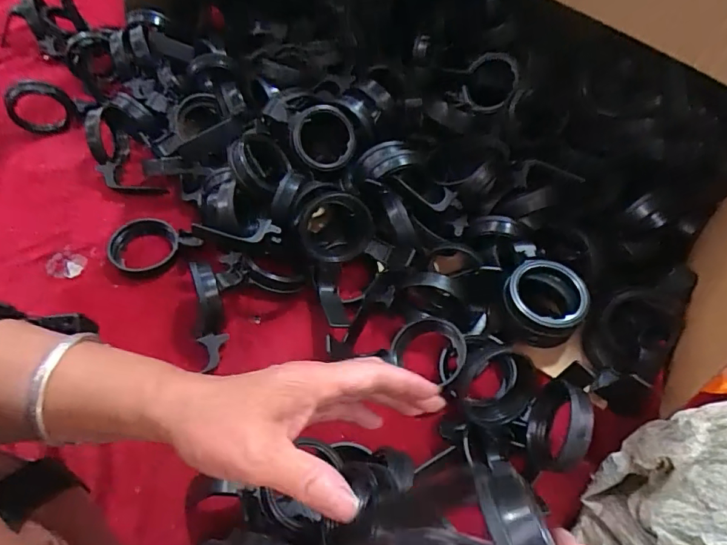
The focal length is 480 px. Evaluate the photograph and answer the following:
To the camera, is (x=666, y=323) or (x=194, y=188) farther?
(x=194, y=188)

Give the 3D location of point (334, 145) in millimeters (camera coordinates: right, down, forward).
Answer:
(-33, -145, 547)

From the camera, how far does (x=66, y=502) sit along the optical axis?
0.32 m

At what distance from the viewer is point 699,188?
0.49 metres

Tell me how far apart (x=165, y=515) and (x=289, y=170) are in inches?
13.35

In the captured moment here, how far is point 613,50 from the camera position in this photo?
493 mm

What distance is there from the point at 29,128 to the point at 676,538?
2.745 ft

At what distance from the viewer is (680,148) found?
48.9 cm

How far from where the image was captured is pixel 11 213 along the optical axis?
574mm

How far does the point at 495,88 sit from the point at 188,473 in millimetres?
499

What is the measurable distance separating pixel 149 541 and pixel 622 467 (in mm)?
375

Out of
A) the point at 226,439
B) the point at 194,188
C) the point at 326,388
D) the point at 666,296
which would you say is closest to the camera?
the point at 226,439

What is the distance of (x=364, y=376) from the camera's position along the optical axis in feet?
0.83

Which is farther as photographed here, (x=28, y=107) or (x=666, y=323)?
(x=28, y=107)

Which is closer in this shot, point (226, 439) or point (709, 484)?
point (226, 439)

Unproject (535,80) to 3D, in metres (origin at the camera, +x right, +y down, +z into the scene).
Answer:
(0.182, -0.203, 0.507)

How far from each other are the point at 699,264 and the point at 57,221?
0.70 metres

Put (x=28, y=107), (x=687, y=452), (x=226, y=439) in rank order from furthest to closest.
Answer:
(x=28, y=107) → (x=687, y=452) → (x=226, y=439)

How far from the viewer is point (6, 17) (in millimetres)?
782

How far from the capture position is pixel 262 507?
1.176 ft

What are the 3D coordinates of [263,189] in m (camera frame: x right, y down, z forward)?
(-0.103, -0.085, 0.493)

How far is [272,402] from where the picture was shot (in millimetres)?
235

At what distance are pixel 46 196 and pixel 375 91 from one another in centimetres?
42.5
